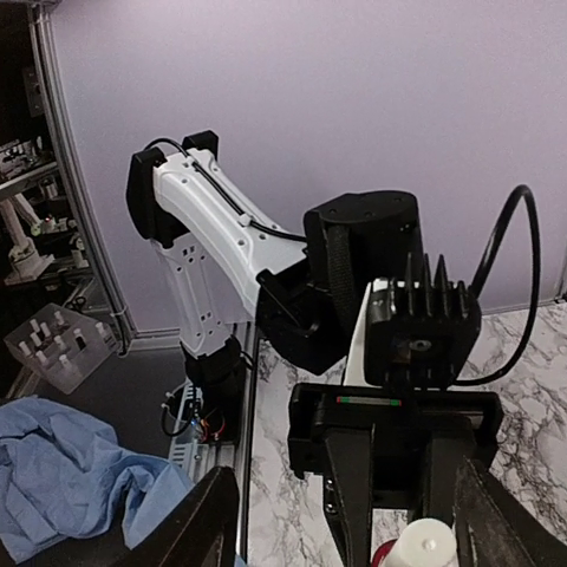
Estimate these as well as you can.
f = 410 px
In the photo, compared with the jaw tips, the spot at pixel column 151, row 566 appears lower.
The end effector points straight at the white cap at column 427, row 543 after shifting 21 millimetres to the right and 14 millimetres down.
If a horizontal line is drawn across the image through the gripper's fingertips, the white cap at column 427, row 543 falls below it.
